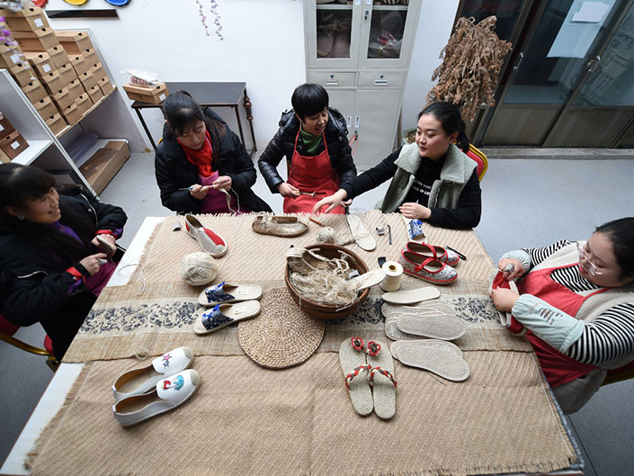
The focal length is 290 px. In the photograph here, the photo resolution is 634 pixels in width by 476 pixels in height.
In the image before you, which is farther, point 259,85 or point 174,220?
point 259,85

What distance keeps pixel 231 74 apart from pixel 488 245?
10.5ft

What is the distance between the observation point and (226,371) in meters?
0.99

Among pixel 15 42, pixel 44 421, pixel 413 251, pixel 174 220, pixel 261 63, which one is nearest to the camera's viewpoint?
pixel 44 421

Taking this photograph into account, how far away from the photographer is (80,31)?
9.62 feet

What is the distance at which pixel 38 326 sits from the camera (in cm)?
206

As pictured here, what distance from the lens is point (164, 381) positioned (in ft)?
3.01

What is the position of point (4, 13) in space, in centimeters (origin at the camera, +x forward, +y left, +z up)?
(238, 244, 176)

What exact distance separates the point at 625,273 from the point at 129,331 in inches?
67.1

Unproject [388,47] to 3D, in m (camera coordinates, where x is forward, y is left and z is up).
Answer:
(2.77, -0.69, 1.81)

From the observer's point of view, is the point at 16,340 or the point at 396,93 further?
the point at 396,93

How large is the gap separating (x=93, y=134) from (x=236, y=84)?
1986 mm

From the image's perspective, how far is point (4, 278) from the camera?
112cm

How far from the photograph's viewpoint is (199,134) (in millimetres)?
1604

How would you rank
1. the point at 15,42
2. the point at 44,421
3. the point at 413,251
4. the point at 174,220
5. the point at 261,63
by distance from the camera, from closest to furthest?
the point at 44,421
the point at 413,251
the point at 174,220
the point at 15,42
the point at 261,63

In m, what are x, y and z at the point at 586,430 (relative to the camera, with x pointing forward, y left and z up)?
(1.58, -1.50, -1.07)

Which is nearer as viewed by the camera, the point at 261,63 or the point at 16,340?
the point at 16,340

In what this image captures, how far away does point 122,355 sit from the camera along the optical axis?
1027mm

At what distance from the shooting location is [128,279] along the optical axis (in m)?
1.26

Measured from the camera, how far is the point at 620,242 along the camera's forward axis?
895 millimetres

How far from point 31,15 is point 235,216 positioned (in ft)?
8.70

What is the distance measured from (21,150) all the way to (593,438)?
14.5 ft

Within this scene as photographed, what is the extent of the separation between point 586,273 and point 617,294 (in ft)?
0.33
